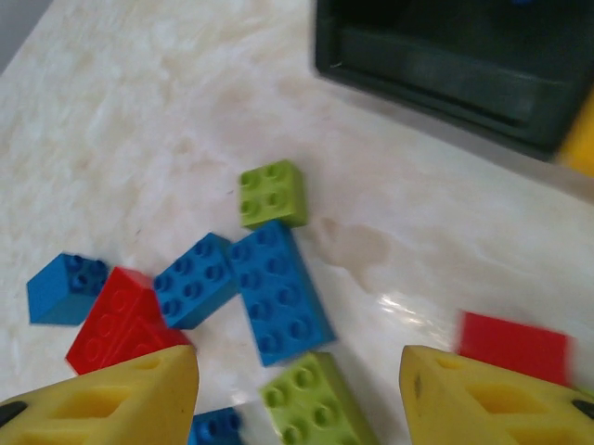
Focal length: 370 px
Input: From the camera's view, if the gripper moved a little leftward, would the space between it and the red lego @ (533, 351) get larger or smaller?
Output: larger
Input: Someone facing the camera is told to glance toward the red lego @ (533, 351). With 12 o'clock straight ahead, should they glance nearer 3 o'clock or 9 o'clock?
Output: 9 o'clock
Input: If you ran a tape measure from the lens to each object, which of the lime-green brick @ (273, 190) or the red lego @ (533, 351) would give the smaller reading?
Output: the red lego
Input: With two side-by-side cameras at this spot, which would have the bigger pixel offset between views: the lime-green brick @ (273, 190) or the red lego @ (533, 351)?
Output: the red lego
